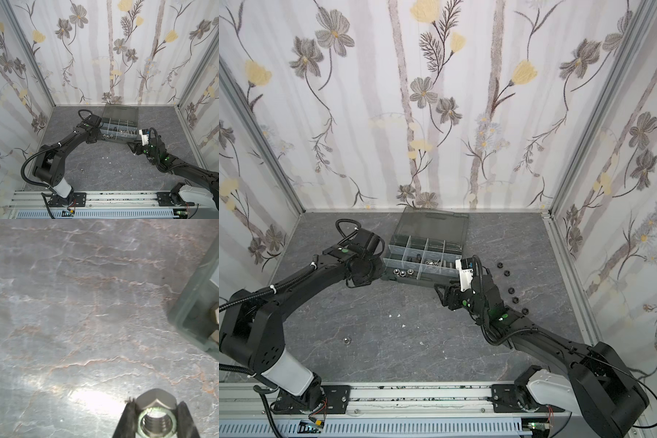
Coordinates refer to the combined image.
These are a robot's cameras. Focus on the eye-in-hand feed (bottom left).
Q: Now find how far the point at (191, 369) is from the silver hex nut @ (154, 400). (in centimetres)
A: 11.8 cm
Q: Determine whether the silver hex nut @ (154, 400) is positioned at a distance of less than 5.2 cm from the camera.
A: no
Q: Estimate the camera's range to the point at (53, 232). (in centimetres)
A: 16.9 cm
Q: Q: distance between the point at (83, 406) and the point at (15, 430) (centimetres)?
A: 6.4 cm
